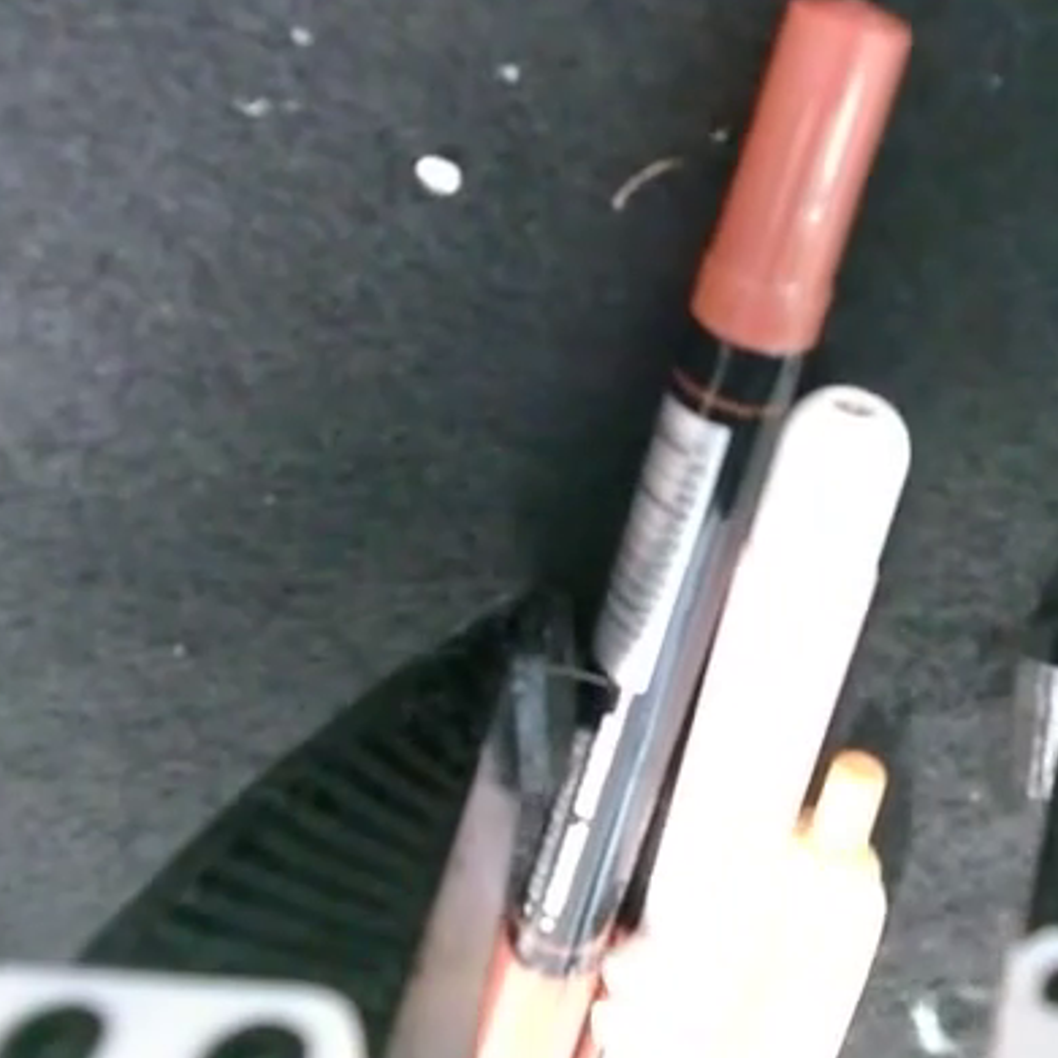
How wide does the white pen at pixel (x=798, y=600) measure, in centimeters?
Best guess: 1.4 centimeters.
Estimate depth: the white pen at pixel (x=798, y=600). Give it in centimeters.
I'd estimate 11.9 centimeters.
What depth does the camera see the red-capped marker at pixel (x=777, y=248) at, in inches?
4.0 inches.
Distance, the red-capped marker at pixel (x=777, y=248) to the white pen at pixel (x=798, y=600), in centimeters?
Somewhere around 3.6 centimeters.
